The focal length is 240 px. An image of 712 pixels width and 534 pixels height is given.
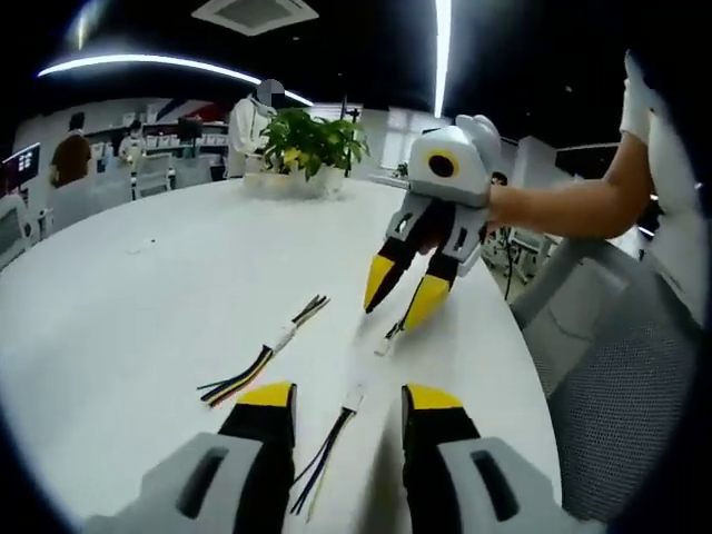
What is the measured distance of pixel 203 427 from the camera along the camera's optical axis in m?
0.099

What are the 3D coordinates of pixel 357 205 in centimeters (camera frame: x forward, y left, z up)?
(75.8, -1.3, 23.5)

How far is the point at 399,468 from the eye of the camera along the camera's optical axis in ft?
0.330

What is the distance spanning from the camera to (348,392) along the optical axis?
15.1 centimetres

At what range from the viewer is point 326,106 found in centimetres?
452.1

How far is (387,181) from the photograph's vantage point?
9.836ft

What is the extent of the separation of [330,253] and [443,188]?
21.2 centimetres

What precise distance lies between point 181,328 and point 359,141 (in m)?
0.779

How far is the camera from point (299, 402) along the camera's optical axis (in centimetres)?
13.6

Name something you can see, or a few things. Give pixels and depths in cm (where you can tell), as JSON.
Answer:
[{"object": "broad white round-edged table", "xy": [145, 289]}, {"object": "grey mesh office chair", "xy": [623, 379]}, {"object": "green potted plant", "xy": [306, 150], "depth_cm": 64.0}, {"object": "white plug", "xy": [386, 342], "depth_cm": 20.4}, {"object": "small white JST connector", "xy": [354, 397], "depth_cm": 14.6}]

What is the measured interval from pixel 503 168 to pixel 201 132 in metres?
6.201

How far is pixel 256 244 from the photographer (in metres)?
0.353

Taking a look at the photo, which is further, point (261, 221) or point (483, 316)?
point (261, 221)

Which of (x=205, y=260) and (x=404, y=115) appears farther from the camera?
(x=404, y=115)

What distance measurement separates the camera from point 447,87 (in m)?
2.903

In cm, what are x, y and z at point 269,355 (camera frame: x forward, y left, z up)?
(16.5, 6.4, -6.1)

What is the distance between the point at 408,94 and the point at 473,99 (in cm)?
134.4

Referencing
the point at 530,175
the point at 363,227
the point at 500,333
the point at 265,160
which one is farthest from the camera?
the point at 530,175
